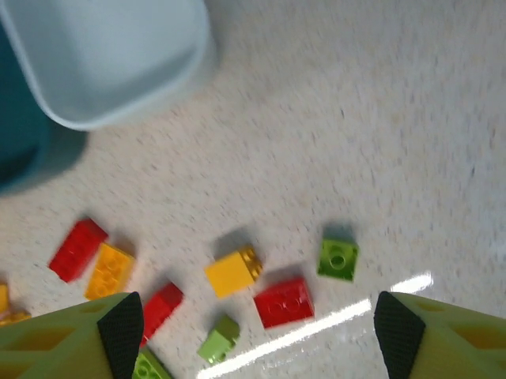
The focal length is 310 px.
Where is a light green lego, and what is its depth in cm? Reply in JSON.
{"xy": [222, 339], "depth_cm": 27.8}
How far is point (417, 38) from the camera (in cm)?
25.9
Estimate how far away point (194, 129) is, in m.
0.305
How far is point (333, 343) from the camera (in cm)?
28.9
